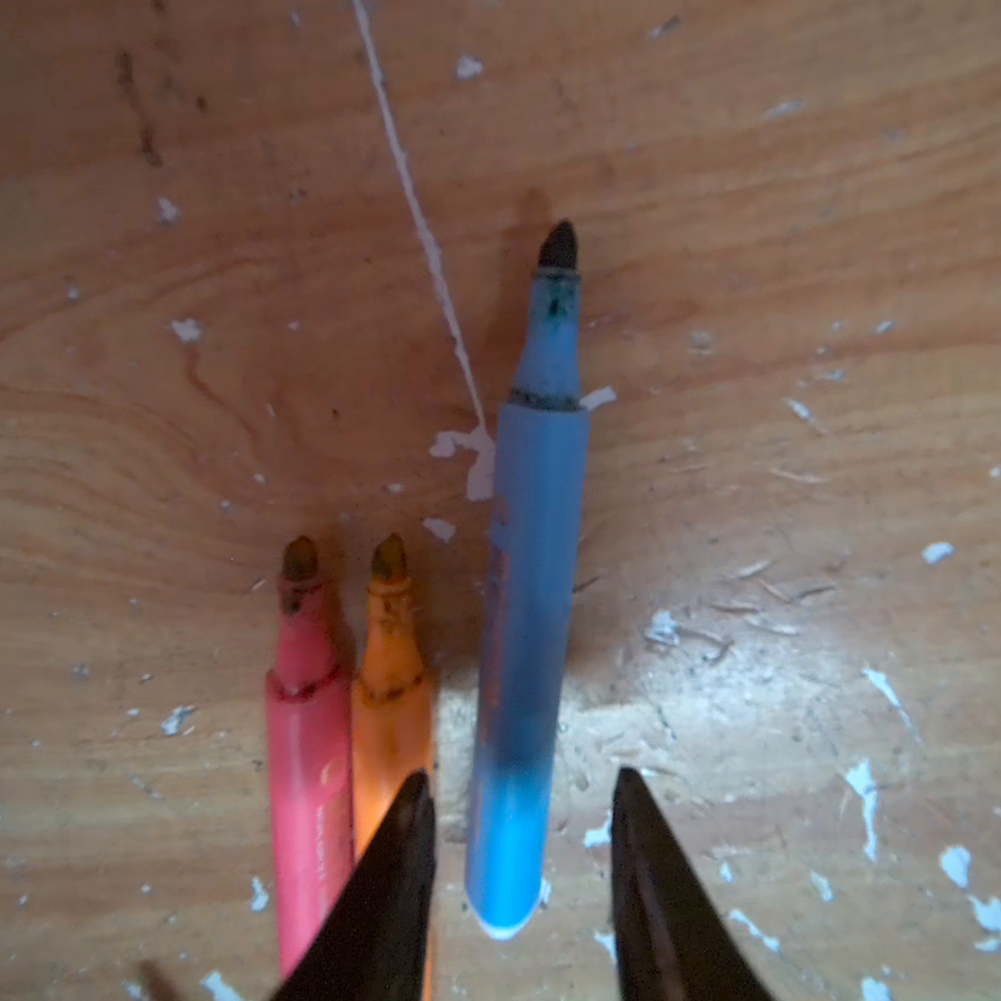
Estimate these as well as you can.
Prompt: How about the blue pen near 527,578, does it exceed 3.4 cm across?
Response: No.

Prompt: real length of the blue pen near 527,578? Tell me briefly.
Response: around 12.0 cm

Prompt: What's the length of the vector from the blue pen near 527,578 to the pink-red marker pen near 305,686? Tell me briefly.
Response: Around 4.5 cm, point to point.

